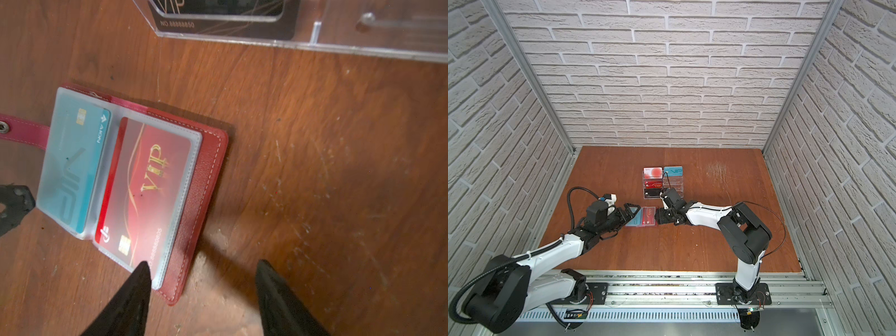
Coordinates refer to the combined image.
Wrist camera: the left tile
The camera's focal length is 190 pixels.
From the lens, the red card @ column 149, row 186 is about 11.2cm away.
The segment joining the surface at column 237, row 89 and the red card @ column 149, row 186 has a length of 7.5cm.
From the lens, the surface at column 53, row 142 is about 13.3cm away.
Going straight from the surface at column 53, row 142 to the teal card @ column 73, row 162 covers 3.0cm.
Between the surface at column 198, row 293 and the surface at column 365, row 16, the object deeper in the scene is the surface at column 198, row 293.
The distance from the camera to the teal card @ column 73, row 162 is 12.7cm.
In camera coordinates, the surface at column 421, row 301 has a depth of 8.8cm.
